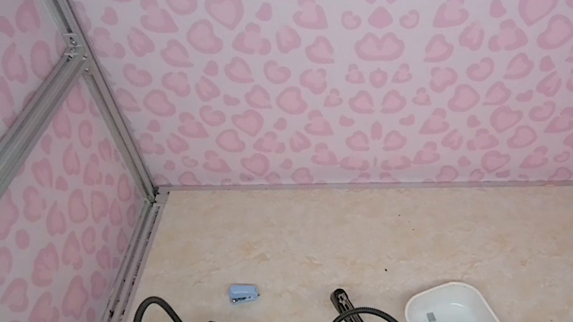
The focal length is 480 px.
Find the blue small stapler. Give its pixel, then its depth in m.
(239, 294), 1.004 m
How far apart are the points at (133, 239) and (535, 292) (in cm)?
97.1
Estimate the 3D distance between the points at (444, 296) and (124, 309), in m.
0.687
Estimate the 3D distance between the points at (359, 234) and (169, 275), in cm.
44.4
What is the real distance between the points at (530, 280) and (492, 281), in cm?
8.5
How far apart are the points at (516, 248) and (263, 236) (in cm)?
59.6
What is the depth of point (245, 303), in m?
1.017
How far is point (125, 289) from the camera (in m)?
1.073
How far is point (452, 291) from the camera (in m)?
0.957
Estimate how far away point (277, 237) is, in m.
1.134
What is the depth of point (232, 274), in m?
1.074
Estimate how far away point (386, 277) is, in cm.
106.3
